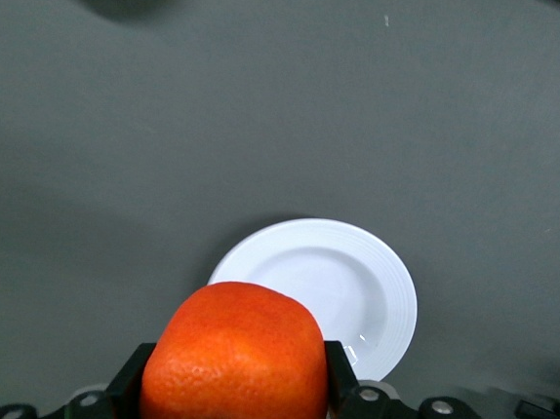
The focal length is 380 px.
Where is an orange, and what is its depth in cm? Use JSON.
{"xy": [235, 380], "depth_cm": 11.5}
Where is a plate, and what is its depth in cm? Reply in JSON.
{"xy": [326, 263], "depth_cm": 39.7}
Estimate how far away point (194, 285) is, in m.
0.416
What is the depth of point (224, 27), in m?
0.338
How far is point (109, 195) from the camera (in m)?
0.386
